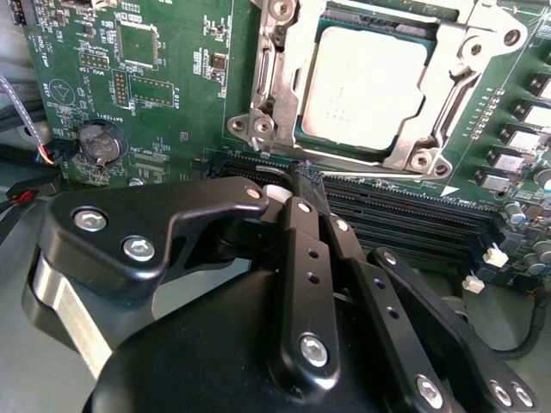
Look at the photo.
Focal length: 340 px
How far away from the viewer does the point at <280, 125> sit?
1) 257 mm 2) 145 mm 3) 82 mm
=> 2
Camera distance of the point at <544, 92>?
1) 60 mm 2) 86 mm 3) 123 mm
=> 3
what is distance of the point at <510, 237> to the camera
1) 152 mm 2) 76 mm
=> 1
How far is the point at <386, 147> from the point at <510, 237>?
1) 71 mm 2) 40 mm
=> 1
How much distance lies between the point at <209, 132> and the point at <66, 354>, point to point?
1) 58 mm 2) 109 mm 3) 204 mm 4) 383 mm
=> 2
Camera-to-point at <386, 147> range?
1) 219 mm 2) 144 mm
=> 2
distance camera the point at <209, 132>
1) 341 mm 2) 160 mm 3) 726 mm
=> 2
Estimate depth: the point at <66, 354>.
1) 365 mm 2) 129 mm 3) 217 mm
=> 2
